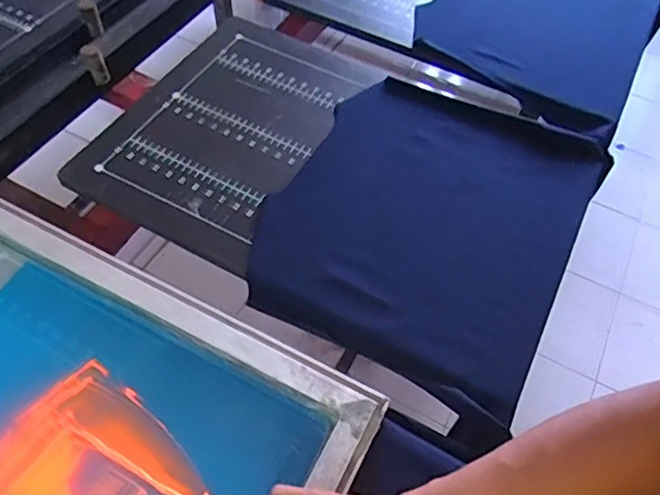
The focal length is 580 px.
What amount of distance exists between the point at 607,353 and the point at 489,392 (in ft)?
3.450

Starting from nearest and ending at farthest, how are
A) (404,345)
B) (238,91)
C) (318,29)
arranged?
1. (404,345)
2. (238,91)
3. (318,29)

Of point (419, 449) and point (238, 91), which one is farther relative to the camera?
point (238, 91)

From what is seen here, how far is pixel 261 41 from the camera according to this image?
0.869 meters

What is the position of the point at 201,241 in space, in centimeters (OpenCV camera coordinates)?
(-15.0, -0.7, 67.5)

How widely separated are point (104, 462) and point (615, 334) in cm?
137.6

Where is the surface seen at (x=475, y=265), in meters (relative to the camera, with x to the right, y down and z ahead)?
(0.174, 0.022, 0.700)

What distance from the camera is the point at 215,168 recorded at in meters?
0.749

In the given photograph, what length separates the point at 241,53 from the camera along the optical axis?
0.853m

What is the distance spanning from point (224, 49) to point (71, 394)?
537 millimetres

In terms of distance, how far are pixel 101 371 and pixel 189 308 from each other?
10.3 cm

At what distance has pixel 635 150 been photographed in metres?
1.826

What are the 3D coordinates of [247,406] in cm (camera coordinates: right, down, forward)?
(-8.0, 15.4, 56.3)

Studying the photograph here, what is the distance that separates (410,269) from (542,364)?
36.01 inches

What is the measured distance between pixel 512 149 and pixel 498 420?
0.376 metres

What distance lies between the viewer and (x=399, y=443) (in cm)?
55.9

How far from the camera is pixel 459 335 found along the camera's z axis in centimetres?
62.8

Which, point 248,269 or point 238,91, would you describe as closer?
point 248,269

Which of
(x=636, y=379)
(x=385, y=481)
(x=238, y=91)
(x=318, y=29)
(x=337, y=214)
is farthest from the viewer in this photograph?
(x=636, y=379)

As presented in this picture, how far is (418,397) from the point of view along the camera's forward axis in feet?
1.942

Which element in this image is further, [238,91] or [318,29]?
[318,29]

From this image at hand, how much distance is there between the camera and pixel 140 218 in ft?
2.265

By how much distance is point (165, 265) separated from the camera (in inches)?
26.80
